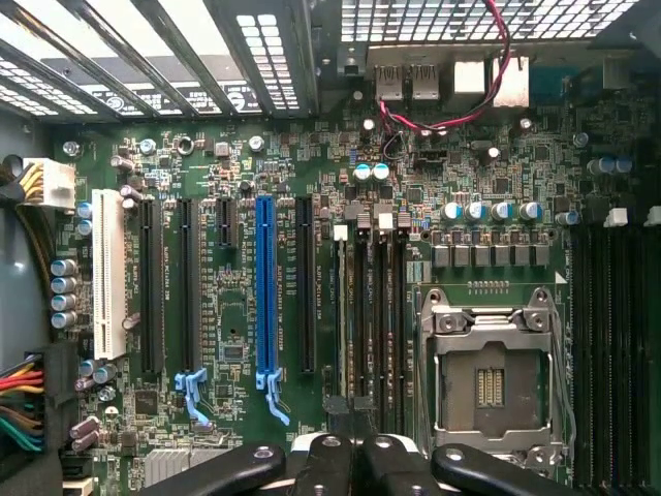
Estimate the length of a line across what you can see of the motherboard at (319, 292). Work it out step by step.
True span: about 27.3 cm
Edges: (60, 299), (574, 286)
Span in the image = sqrt((574 - 60)^2 + (299 - 286)^2) = 514 px
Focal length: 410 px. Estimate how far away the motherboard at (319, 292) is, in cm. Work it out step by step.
Depth = focal length * true span / span in the image = 410 * 27.3 / 514 = 21.8 cm
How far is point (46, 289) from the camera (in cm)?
22.0
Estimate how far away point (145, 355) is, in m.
0.210
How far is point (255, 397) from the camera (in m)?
0.219
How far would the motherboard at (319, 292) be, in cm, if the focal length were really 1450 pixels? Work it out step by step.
Depth = focal length * true span / span in the image = 1450 * 27.3 / 514 = 77.0 cm
